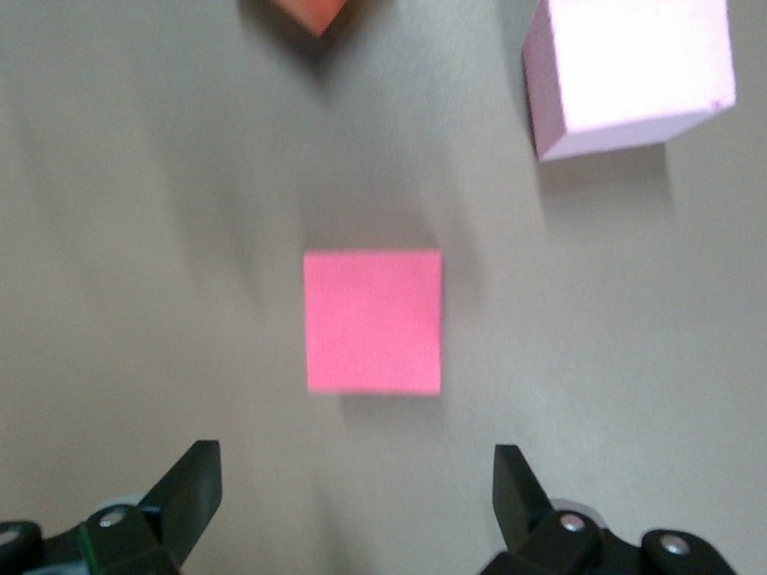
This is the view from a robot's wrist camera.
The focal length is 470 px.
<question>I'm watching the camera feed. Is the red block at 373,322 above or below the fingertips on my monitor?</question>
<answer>above</answer>
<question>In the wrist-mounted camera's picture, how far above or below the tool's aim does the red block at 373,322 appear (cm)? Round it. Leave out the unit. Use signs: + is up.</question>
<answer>+5</answer>
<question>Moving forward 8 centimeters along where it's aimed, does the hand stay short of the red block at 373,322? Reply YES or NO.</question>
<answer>NO</answer>
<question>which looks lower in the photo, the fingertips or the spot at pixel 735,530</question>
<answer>the spot at pixel 735,530</answer>
